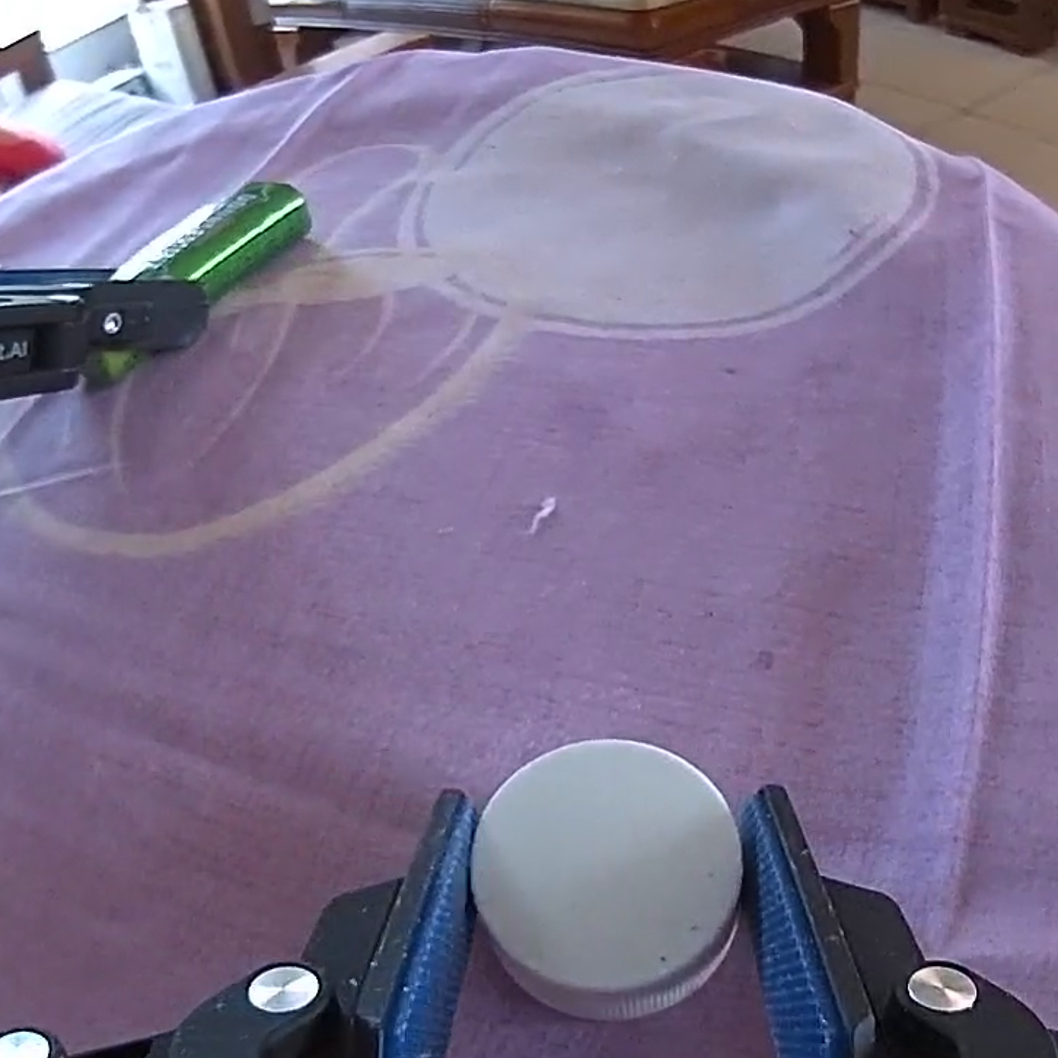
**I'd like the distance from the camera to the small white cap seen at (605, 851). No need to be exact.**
around 11 cm

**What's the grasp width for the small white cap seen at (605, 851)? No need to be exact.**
around 3 cm

